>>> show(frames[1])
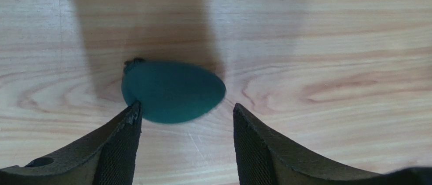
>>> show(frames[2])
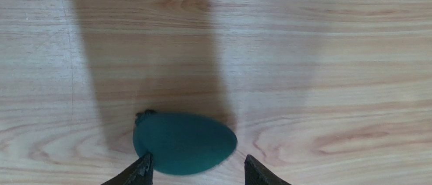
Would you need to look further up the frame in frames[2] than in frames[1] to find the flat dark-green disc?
No
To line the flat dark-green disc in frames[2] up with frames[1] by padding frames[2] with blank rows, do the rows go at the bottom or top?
Bottom
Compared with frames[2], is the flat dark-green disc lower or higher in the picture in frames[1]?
Higher
